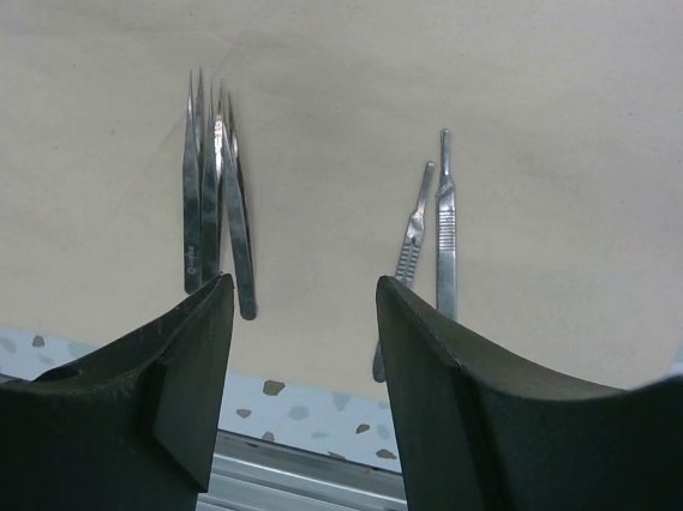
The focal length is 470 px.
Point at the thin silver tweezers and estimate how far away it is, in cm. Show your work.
Location: (211, 144)
Edges: (183, 199), (245, 193)
Apparent size = √((245 - 183)² + (199 - 193)²) = 62 px
Actual size ≈ 3.6 cm
Depth = focal length × actual size / apparent size = 470 × 3.6 / 62 = 27.3 cm
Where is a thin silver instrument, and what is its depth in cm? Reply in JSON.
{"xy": [414, 234], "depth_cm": 25.7}
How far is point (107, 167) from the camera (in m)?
0.269
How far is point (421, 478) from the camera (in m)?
0.092
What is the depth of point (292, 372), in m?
0.297
